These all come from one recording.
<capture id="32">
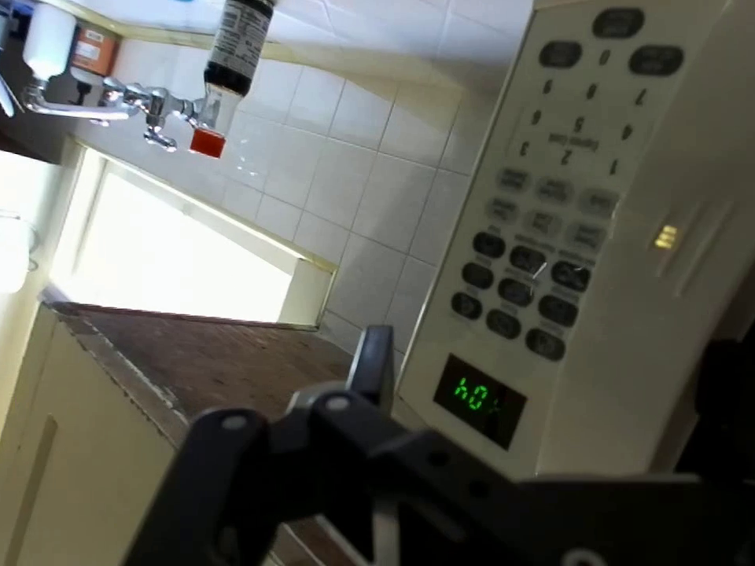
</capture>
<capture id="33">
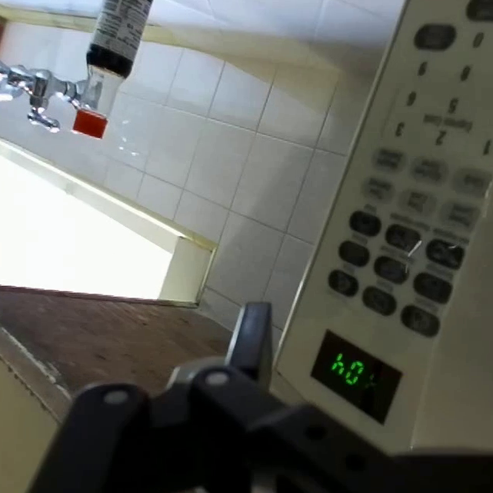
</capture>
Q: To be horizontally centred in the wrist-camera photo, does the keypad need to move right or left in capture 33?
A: Left.
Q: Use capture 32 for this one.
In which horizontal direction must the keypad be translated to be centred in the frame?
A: Left.
